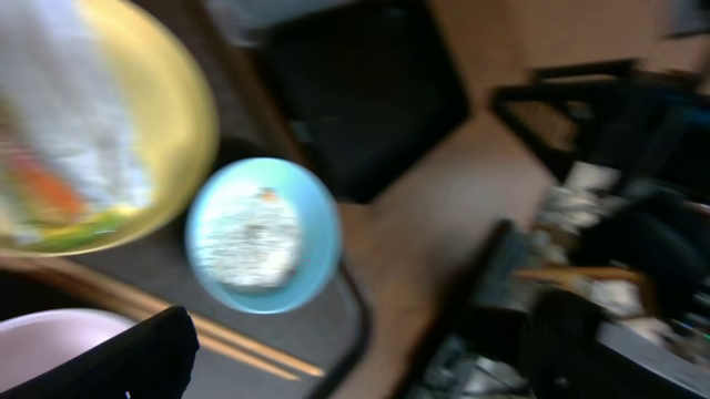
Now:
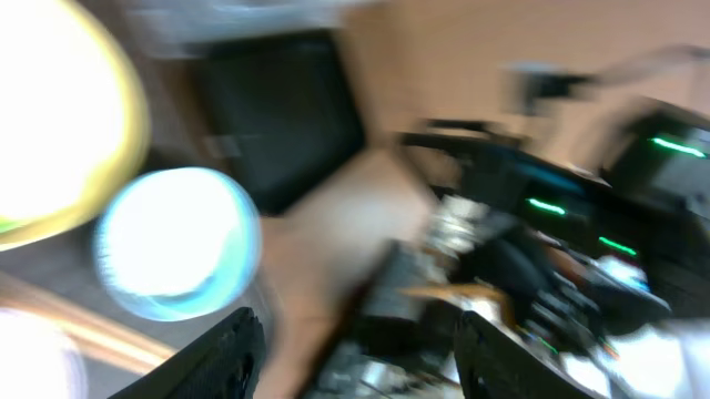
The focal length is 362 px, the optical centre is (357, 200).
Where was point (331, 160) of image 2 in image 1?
[423, 134]
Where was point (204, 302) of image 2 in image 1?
[286, 298]
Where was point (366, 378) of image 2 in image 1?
[475, 375]
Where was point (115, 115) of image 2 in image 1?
[186, 113]
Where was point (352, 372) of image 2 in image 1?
[457, 369]
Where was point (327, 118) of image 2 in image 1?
[416, 87]
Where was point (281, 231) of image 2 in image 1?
[371, 218]
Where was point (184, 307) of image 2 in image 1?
[266, 304]
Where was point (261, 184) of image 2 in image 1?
[344, 168]
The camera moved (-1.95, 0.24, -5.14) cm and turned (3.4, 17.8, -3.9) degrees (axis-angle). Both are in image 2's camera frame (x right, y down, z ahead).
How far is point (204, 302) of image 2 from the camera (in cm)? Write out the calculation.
In image 1: (286, 298)
Lens distortion: small
With the camera's turn undone = (286, 298) rotated by (-3.4, -17.8, 3.9) degrees = (146, 326)
Parallax in x = 146 - 204 = -58 px
Pixels from centre = 146 - 357 = -211 px
Depth = (focal length * move right - pixels from centre * move ahead) / parallax = (362 * (-1.95) - (-211) * (-5.14)) / (-58) = (-705.9 - 1084.54) / (-58) = -1790.44 / (-58) = 30.9 cm
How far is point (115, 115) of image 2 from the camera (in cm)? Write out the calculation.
In image 1: (186, 113)
Lens distortion: small
With the camera's turn undone = (186, 113) rotated by (-3.4, -17.8, 3.9) degrees = (31, 100)
Parallax in x = 31 - 115 = -84 px
Pixels from centre = 31 - 357 = -326 px
Depth = (focal length * move right - pixels from centre * move ahead) / parallax = (362 * (-1.95) - (-326) * (-5.14)) / (-84) = (-705.9 - 1675.64) / (-84) = -2381.54 / (-84) = 28.4 cm
